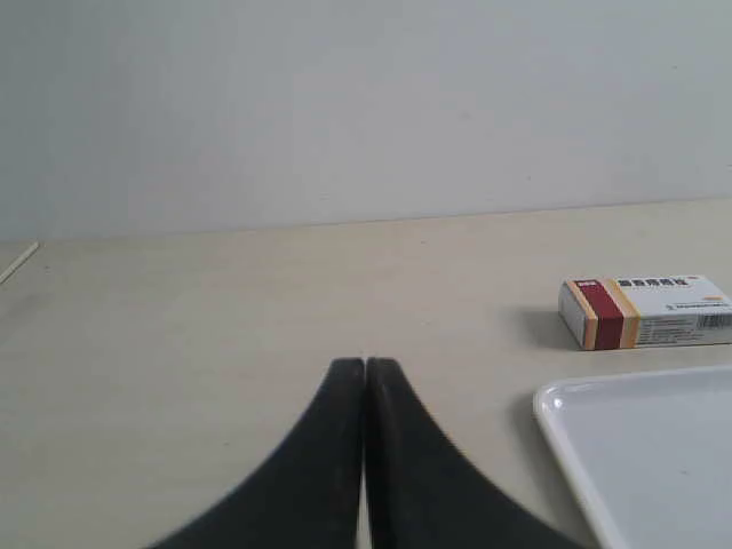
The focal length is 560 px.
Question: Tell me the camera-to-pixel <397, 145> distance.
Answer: 0.662 m

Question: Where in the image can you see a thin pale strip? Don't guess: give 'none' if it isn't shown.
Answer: <17, 263>

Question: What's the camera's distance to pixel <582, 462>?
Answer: 0.353 m

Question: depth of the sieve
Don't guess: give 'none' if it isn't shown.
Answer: none

